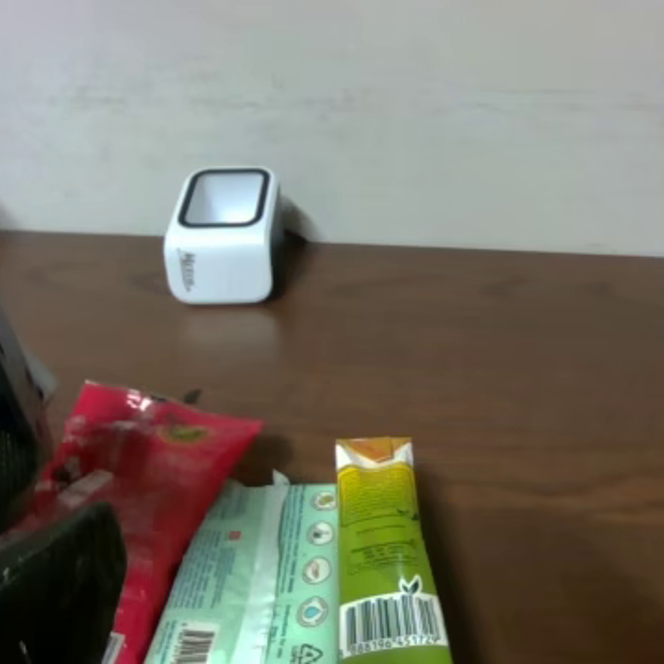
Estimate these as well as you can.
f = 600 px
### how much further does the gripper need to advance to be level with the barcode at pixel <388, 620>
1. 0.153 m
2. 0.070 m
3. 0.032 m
2

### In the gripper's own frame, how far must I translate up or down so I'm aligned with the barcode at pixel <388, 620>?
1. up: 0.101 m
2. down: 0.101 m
2

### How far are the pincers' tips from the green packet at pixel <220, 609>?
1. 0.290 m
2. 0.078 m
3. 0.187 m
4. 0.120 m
3

